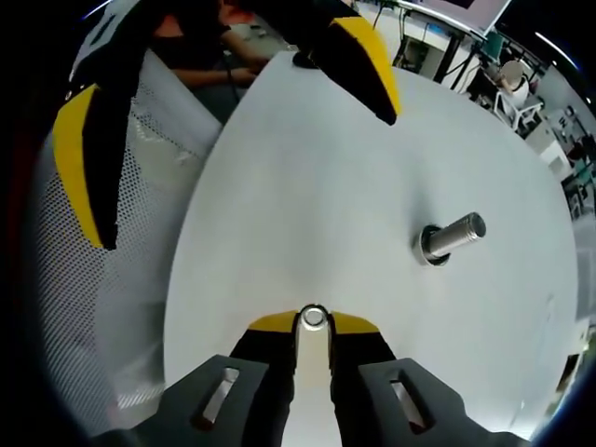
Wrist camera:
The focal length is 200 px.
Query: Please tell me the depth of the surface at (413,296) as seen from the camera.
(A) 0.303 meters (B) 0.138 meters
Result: (B) 0.138 meters
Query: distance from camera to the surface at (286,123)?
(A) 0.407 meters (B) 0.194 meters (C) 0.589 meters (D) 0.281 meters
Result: (B) 0.194 meters
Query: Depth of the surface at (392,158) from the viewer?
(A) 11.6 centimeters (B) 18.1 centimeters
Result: (B) 18.1 centimeters
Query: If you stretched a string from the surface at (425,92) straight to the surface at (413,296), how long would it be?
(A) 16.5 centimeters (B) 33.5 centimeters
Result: (B) 33.5 centimeters
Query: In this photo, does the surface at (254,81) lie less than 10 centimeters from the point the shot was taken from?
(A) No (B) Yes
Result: (A) No
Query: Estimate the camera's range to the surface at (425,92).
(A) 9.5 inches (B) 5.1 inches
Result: (A) 9.5 inches
